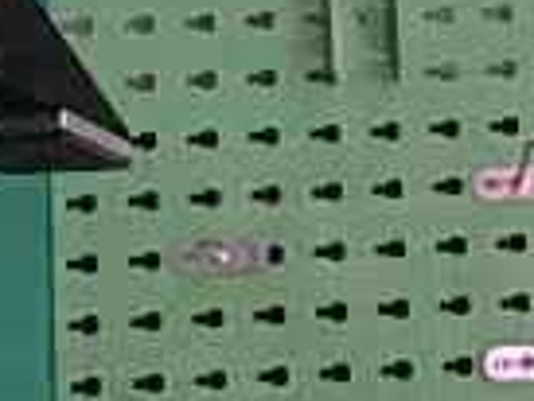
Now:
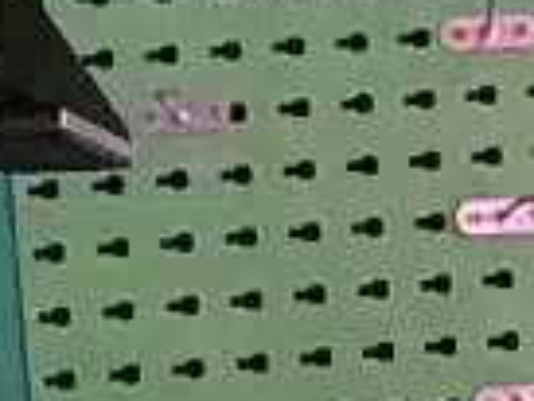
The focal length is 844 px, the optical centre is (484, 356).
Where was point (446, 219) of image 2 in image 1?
[473, 361]
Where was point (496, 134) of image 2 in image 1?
[524, 282]
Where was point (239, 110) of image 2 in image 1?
[276, 253]
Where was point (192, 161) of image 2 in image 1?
[228, 301]
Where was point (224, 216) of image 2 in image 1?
[255, 354]
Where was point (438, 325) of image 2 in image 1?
out of view
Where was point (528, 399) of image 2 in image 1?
out of view
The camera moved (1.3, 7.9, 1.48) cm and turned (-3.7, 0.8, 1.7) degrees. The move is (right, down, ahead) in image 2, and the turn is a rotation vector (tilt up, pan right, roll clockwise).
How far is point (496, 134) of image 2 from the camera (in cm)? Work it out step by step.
Same point in image 1: (524, 282)
Lens distortion: small
With the camera's turn undone = (524, 282) rotated by (3.7, -0.8, -1.7) degrees = (509, 226)
Shift in y = 226 − 134 = 92 px
Pixels from centre = 226 − 356 = -130 px
Depth = (focal length × move down − pixels from centre × move ahead) / shift = (844 × 7.9 − (-130) × 1.48) / 92 = (6667.6 − (-192.4)) / 92 = 6860 / 92 = 74.6 cm
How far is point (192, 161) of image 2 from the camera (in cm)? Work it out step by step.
Same point in image 1: (228, 301)
Lens distortion: small
With the camera's turn undone = (228, 301) rotated by (3.7, -0.8, -1.7) degrees = (211, 254)
Shift in y = 254 − 161 = 93 px
Pixels from centre = 254 − 356 = -102 px
Depth = (focal length × move down − pixels from centre × move ahead) / shift = (844 × 7.9 − (-102) × 1.48) / 93 = (6667.6 − (-150.96)) / 93 = 6818.56 / 93 = 73.3 cm
